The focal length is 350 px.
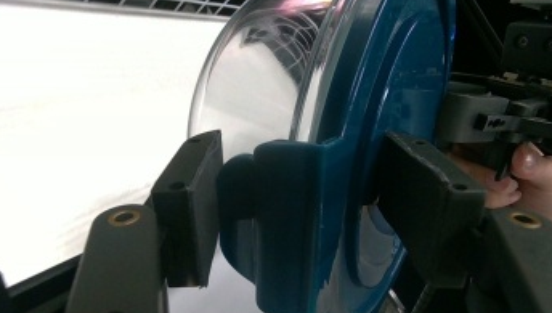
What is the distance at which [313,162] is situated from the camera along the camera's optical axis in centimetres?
8.0

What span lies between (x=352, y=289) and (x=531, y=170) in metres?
0.171

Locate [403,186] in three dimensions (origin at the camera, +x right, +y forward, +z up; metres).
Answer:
(0.035, 0.096, -0.008)

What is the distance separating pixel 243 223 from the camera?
0.337 ft

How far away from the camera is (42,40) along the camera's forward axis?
0.207 meters

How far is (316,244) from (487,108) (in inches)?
5.54

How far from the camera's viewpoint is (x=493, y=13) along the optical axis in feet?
3.810

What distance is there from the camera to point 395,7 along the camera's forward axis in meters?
0.094

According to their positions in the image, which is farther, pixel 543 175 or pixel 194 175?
pixel 543 175

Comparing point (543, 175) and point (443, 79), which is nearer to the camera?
point (443, 79)

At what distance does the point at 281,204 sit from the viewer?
8.6cm

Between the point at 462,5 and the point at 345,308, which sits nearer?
the point at 345,308

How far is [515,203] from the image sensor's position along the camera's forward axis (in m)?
0.253

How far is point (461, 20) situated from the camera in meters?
1.197

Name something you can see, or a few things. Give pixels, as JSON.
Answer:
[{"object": "glass bowl", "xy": [262, 95]}]

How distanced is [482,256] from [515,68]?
220 millimetres

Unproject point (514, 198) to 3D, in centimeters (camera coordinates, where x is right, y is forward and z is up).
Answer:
(17.0, 24.3, -3.0)
